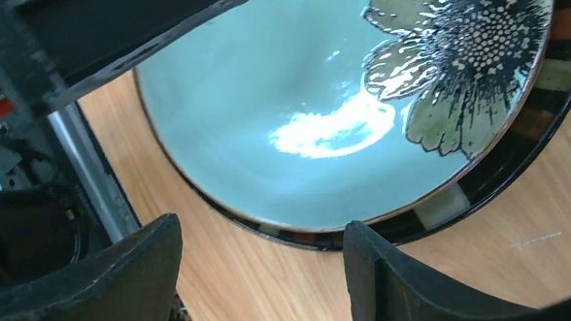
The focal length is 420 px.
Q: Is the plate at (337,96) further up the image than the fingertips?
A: yes
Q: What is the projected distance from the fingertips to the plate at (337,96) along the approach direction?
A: around 7.9cm
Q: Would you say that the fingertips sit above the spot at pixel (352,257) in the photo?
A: yes
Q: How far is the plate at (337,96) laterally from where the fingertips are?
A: right by 3.5cm
